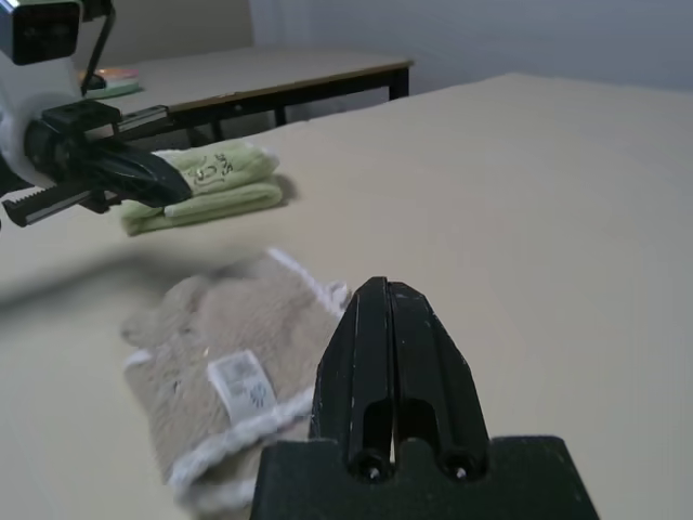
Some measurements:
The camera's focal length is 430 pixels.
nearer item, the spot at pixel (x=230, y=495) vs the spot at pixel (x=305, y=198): The spot at pixel (x=230, y=495).
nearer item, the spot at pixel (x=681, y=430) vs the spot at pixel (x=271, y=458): The spot at pixel (x=271, y=458).
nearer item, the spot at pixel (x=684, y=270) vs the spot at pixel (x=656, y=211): The spot at pixel (x=684, y=270).
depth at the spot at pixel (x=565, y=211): 43.1 cm.
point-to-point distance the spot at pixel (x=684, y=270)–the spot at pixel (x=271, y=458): 39.6 cm.
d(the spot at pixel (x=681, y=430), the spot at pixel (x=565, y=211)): 25.8 cm.
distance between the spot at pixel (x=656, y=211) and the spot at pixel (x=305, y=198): 36.6 cm.
